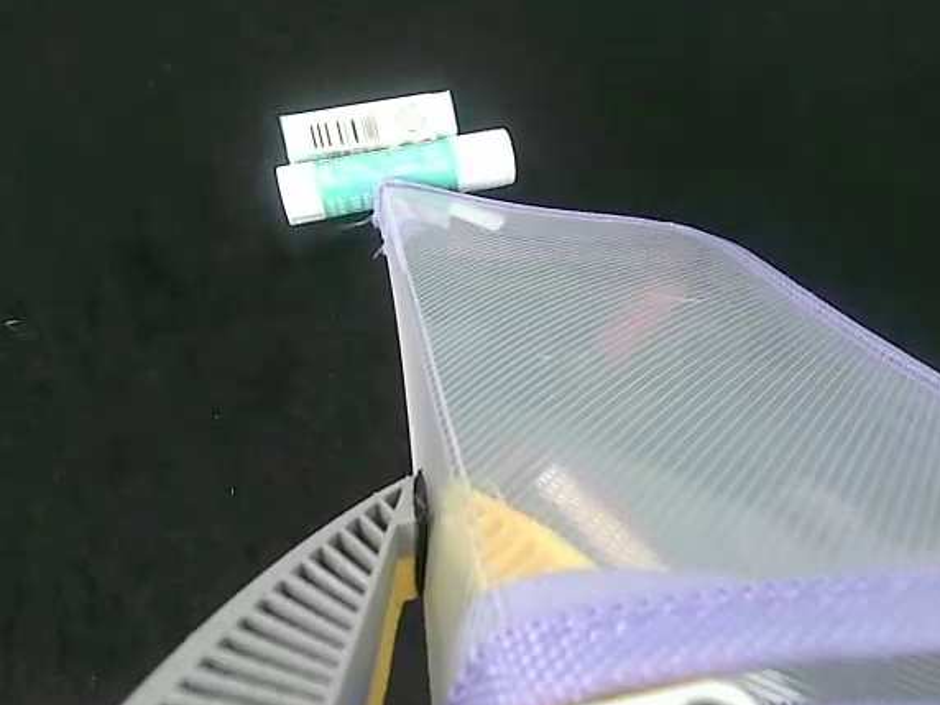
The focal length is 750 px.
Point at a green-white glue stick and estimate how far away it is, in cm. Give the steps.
Position in the image: (477, 161)
Endpoints: (282, 196), (513, 156)
Size in pixels = √((513 - 282)² + (196 - 156)²) = 234 px
Actual size ≈ 8.1 cm
Depth = focal length · actual size / size in pixels = 750 · 8.1 / 234 = 26.0 cm
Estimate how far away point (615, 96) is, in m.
0.294
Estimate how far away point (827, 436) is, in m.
0.218
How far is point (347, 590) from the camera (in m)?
0.102
